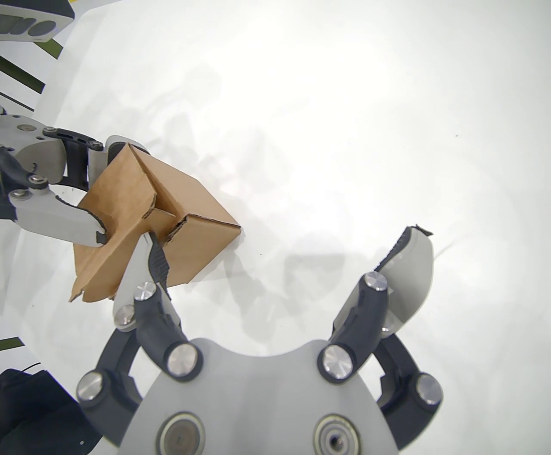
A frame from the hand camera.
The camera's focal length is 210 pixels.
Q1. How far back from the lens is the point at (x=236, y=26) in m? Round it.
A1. 0.23 metres

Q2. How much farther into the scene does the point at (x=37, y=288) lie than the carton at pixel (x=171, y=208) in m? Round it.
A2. 0.16 metres

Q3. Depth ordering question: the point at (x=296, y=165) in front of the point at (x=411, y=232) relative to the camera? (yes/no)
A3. no

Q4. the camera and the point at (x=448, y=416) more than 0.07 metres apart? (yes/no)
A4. yes

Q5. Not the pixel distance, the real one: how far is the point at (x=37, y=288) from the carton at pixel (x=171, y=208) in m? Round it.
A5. 0.34 metres

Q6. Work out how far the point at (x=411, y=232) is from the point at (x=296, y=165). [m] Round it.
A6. 0.13 metres

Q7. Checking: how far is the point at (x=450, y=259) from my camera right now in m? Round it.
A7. 0.14 metres

